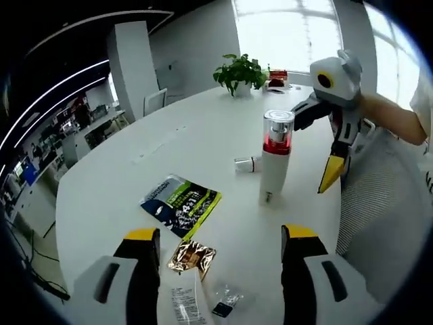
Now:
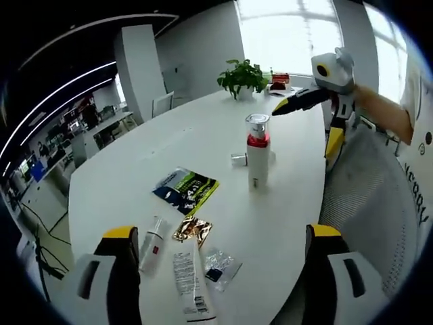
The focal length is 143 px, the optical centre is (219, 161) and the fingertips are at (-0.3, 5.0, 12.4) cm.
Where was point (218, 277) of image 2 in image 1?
[228, 313]
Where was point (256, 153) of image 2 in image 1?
[274, 161]
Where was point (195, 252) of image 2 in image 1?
[198, 286]
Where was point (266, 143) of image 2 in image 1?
[288, 149]
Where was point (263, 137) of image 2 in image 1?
[284, 141]
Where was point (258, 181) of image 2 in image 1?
[272, 196]
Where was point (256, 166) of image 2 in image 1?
[272, 177]
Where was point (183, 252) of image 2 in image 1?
[182, 287]
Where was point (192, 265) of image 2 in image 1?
[195, 303]
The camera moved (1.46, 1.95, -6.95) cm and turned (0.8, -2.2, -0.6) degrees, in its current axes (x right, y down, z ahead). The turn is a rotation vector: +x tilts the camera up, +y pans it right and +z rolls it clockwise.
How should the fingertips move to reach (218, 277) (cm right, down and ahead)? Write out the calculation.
Match in image 1: (228, 313)
Lens distortion: too large to triangulate
Depth ~ 17.3 cm
Right of the camera ~ -0.2 cm
Down from the camera ~ 18.5 cm
From the fingertips = (right, down, depth) - fingertips = (-0.2, 18.5, 17.3) - (-0.3, 5.0, 12.4) = (0.1, 13.5, 4.9) cm
Would the fingertips close on that exact spot? no
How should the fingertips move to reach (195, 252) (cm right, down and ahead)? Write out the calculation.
Match in image 1: (198, 286)
Lens distortion: too large to triangulate
Depth ~ 20.2 cm
Right of the camera ~ -4.0 cm
Down from the camera ~ 15.1 cm
From the fingertips = (right, down, depth) - fingertips = (-4.0, 15.1, 20.2) - (-0.3, 5.0, 12.4) = (-3.7, 10.1, 7.8) cm
Would the fingertips close on that exact spot? no
